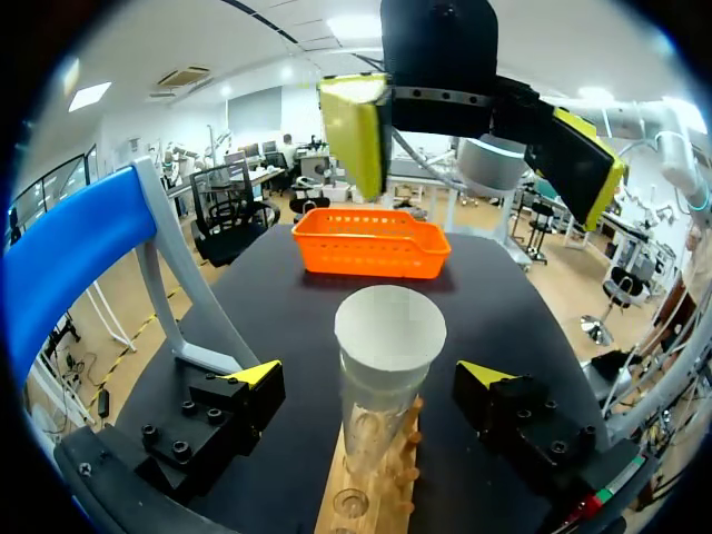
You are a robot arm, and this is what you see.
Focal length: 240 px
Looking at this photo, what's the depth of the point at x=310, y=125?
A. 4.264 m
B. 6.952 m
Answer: A
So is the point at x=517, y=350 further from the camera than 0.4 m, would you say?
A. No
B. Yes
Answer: A
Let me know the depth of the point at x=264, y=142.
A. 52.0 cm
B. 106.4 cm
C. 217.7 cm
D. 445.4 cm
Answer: D
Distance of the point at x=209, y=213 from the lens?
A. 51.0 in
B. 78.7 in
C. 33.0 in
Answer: A
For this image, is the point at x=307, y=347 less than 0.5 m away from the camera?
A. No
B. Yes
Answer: B
